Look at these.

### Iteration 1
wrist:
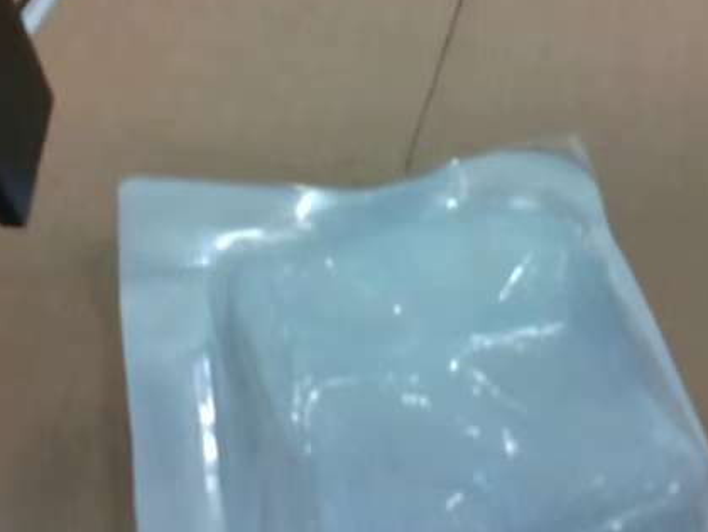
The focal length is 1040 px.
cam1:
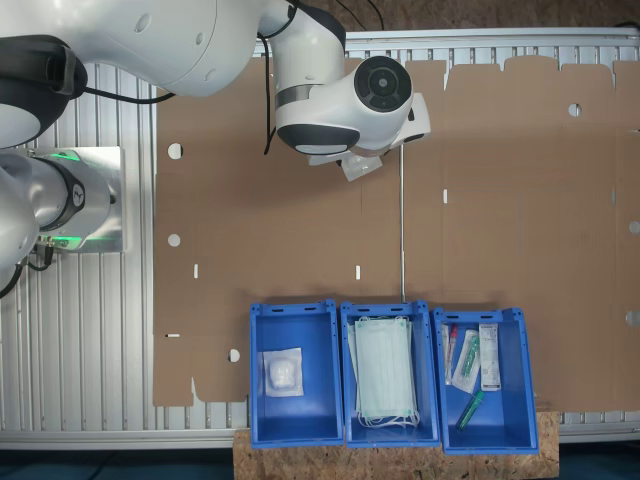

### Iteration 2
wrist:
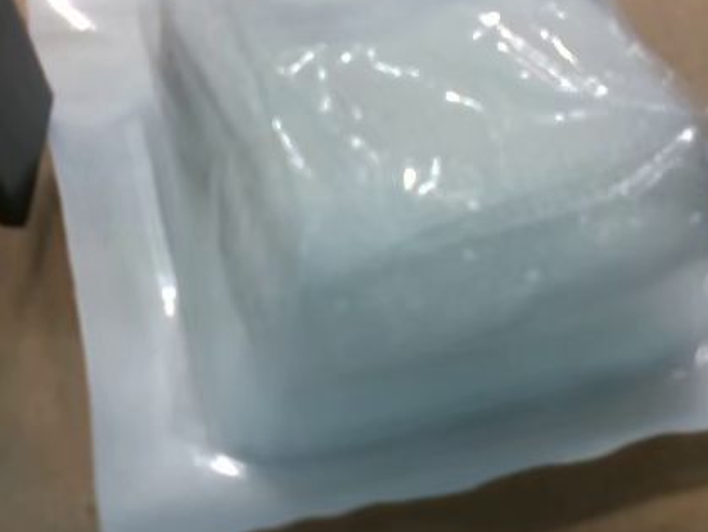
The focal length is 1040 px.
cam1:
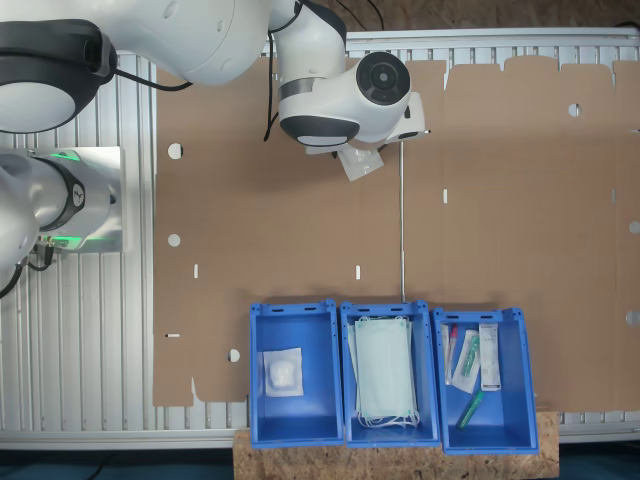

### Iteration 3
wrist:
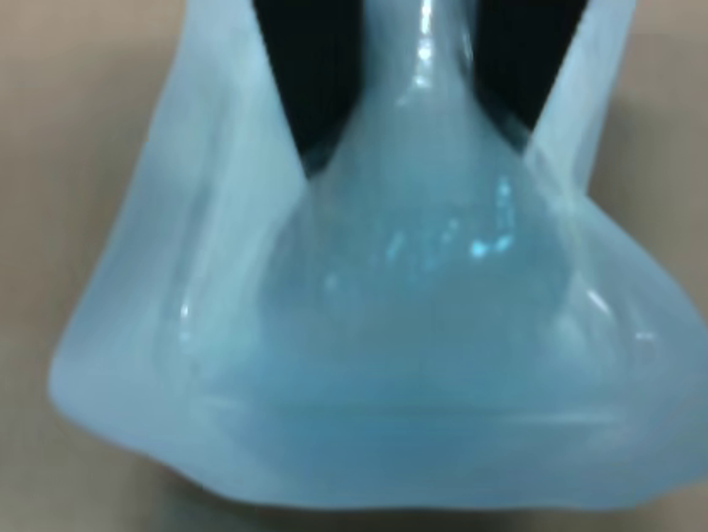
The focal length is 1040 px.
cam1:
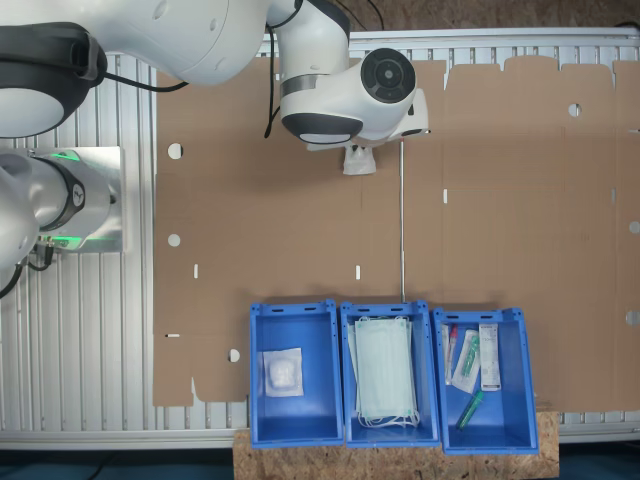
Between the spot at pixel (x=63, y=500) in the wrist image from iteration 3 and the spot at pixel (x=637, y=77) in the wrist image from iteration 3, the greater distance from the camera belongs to the spot at pixel (x=637, y=77) in the wrist image from iteration 3.
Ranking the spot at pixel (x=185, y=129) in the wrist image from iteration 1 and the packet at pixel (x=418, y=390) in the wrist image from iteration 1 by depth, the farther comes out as the spot at pixel (x=185, y=129) in the wrist image from iteration 1.
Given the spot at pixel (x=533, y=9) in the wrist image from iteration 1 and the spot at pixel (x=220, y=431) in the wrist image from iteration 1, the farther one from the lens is the spot at pixel (x=533, y=9) in the wrist image from iteration 1.
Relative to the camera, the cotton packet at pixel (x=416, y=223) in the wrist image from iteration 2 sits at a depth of 9 centimeters.
